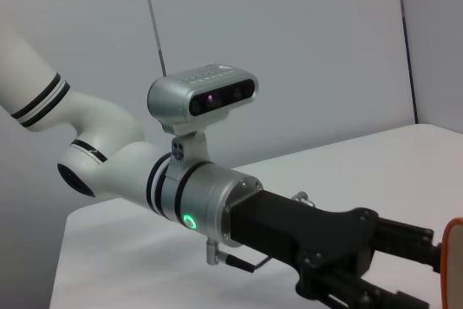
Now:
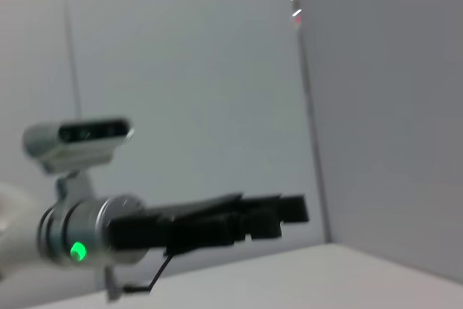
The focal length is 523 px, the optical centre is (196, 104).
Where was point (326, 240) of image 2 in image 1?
[415, 120]
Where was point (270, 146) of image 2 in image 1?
[349, 27]
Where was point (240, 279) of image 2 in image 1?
[320, 163]
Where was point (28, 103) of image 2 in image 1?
[96, 5]
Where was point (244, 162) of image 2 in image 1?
[320, 47]
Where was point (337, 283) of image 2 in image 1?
[421, 164]
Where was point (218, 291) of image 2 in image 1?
[298, 175]
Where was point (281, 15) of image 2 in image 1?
out of view
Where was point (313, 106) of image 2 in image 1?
out of view
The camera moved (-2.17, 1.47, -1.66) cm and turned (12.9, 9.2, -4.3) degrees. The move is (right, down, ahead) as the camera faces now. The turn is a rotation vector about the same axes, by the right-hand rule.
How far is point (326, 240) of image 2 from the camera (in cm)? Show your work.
Same point in image 1: (415, 120)
Lens distortion: small
Corrected for the turn = (415, 120) rotated by (-12.9, -9.2, 4.3) degrees = (321, 250)
Disparity in y = 250 - 240 = 10 px
Pixels from centre = 250 - 104 = 146 px
Depth = (focal length * move down - pixels from centre * move ahead) / disparity = (523 * 1.47 - 146 * (-1.66)) / 10 = (768.81 - (-242.36)) / 10 = 1011.17 / 10 = 101.1 cm
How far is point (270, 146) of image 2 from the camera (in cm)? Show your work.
Same point in image 1: (349, 27)
Lens distortion: small
Corrected for the turn = (349, 27) rotated by (-12.9, -9.2, 4.3) degrees = (261, 154)
Disparity in x = 261 - 270 = -9 px, too small to triangulate
Depth ≈ 98.4 cm
